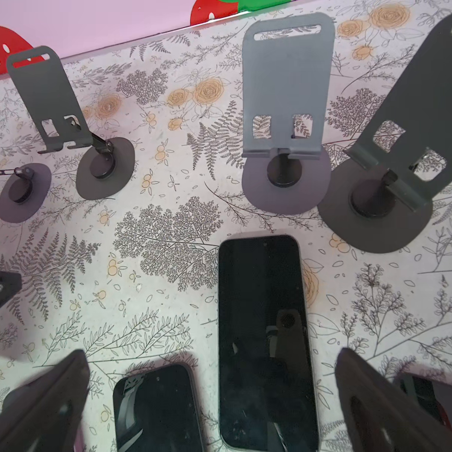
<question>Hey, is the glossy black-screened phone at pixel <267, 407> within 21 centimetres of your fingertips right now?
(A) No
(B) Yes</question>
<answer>(B) Yes</answer>
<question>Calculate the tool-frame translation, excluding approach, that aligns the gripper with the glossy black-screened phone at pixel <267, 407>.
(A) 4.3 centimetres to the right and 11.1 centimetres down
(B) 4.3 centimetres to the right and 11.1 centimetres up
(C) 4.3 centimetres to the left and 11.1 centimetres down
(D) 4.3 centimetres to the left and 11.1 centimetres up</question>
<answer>(A) 4.3 centimetres to the right and 11.1 centimetres down</answer>
